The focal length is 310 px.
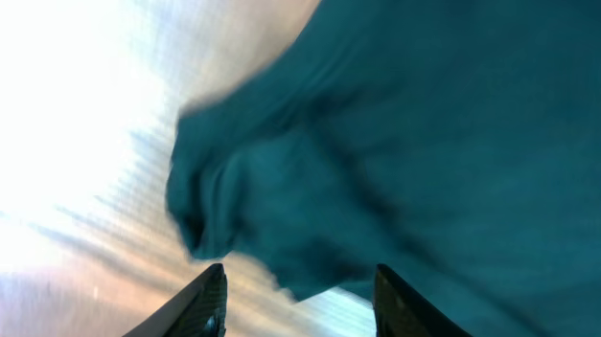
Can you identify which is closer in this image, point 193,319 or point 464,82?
point 193,319

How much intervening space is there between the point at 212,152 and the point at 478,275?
23.7cm

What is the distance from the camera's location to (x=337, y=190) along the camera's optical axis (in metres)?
0.198

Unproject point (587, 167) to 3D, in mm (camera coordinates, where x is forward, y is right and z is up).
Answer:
(223, 209, 1)

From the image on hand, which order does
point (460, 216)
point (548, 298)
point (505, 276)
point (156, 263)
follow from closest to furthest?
point (156, 263) → point (460, 216) → point (505, 276) → point (548, 298)

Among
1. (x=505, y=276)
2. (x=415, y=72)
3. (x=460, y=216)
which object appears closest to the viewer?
(x=415, y=72)

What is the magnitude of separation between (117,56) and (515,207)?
0.896ft

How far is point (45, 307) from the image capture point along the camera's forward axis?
20.2cm

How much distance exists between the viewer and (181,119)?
163 millimetres

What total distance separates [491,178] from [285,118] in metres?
0.151

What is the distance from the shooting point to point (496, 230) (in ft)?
0.778

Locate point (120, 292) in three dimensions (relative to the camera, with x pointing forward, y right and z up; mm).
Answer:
(206, -120, -83)

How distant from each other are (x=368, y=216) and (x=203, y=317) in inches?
6.04

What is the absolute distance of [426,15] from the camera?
0.159 meters

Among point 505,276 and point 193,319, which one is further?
point 505,276

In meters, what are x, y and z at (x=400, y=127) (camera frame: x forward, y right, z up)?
(0.185, 0.059, 0.024)

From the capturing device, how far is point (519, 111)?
19.3 centimetres

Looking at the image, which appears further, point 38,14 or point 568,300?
point 568,300

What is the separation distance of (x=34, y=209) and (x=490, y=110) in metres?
0.272

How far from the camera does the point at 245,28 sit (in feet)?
0.489

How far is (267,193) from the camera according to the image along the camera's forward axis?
0.626 ft

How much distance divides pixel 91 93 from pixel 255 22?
3.41 inches

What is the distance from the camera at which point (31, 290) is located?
0.195 metres
